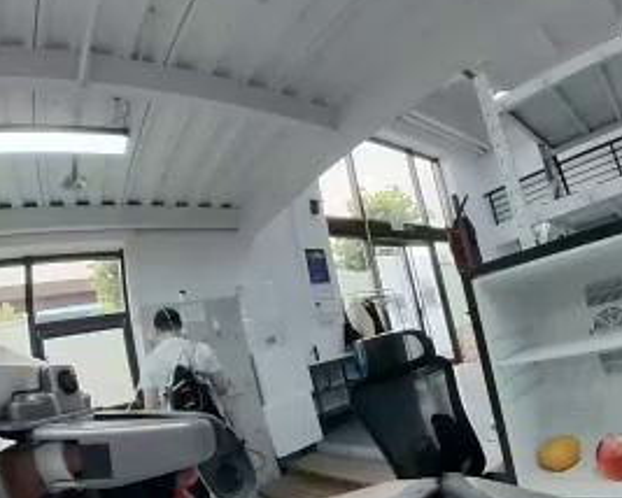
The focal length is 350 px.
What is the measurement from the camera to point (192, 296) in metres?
3.458

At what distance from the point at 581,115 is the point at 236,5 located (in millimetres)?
1711

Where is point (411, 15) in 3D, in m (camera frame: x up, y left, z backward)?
(1.351, -0.470, -1.823)

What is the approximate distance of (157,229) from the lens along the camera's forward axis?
364.3 centimetres

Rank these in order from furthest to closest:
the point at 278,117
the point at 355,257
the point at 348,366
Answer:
the point at 355,257, the point at 348,366, the point at 278,117

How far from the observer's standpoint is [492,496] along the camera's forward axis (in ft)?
0.235

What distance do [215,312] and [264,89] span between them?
1.960 metres

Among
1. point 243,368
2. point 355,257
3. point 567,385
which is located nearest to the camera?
point 567,385

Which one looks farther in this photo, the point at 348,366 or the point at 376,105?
the point at 348,366

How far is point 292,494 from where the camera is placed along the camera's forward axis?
2.474 m

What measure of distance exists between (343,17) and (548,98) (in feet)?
4.290

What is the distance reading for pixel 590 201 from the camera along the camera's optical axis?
2.701 ft

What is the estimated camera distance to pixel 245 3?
5.697 feet

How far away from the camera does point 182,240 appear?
3.710m

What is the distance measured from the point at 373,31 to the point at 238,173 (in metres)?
1.863

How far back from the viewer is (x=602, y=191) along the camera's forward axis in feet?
2.622

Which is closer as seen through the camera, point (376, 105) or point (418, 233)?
point (376, 105)

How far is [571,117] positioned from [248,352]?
3.111m

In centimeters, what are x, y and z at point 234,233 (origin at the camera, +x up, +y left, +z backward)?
(16.6, 82.3, -398.1)

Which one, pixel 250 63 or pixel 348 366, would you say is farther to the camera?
pixel 348 366

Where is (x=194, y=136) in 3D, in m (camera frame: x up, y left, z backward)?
(0.849, 0.900, -2.793)

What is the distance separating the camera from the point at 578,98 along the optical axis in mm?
986

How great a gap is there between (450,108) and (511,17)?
3.900 m
